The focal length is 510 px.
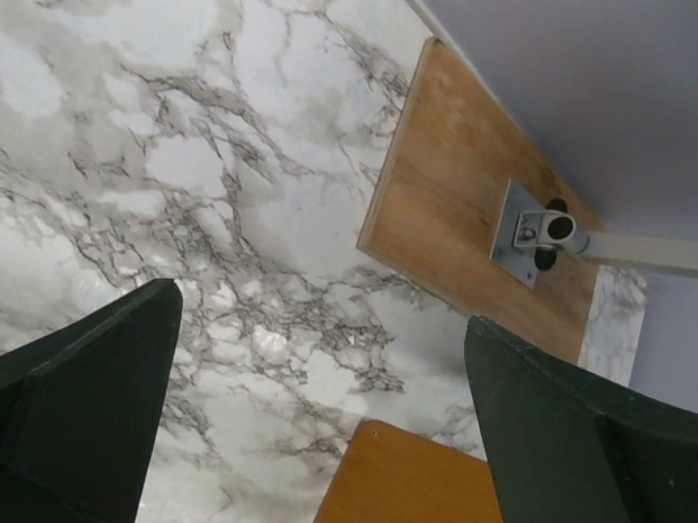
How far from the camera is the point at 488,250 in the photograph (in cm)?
55.5

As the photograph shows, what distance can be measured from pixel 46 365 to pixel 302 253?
32.1 centimetres

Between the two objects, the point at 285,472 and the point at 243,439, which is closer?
the point at 243,439

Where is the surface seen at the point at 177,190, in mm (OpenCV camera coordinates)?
(-114, -47, 337)

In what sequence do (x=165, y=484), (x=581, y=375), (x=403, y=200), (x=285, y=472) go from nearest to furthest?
(x=581, y=375) → (x=165, y=484) → (x=285, y=472) → (x=403, y=200)

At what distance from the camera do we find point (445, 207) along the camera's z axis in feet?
1.656

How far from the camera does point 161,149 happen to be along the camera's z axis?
0.329 m

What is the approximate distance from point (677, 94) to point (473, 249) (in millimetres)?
243

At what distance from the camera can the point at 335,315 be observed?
434 millimetres

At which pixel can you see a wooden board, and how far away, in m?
(477,205), 0.539 m

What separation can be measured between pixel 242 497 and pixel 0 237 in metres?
0.246

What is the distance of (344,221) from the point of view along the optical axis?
436 millimetres

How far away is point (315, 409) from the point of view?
1.395 feet

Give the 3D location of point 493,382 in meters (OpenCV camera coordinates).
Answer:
(0.033, 0.028, 0.119)

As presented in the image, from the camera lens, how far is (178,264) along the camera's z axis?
34.0cm

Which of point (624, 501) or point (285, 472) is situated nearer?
point (624, 501)

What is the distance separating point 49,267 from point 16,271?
0.054ft

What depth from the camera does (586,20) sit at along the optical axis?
45.8cm
